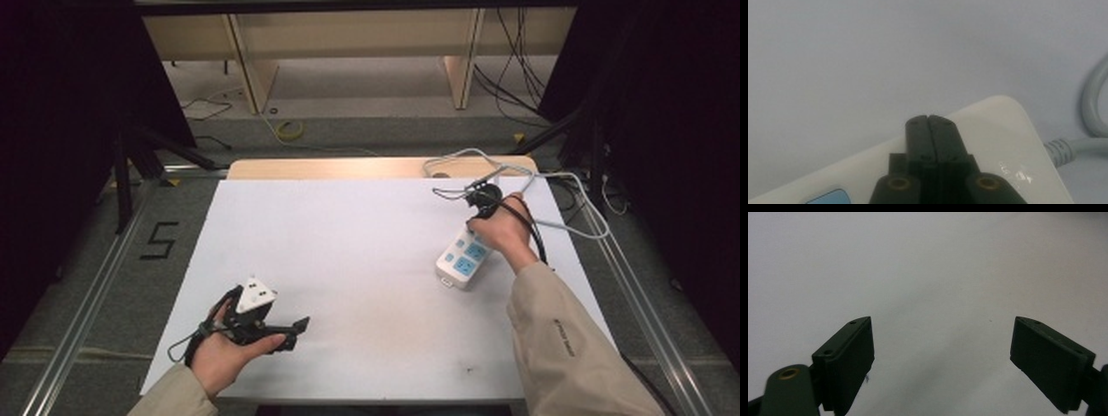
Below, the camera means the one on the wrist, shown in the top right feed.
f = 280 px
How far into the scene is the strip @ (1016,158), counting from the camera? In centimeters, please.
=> Roughly 12.0cm
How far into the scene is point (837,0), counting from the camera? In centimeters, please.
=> Roughly 16.2cm
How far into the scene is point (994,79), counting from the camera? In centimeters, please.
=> Roughly 16.2cm
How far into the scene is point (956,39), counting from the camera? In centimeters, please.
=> Roughly 16.5cm
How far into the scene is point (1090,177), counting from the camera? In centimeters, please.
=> Roughly 15.3cm
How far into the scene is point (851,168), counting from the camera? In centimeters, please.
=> Roughly 10.9cm
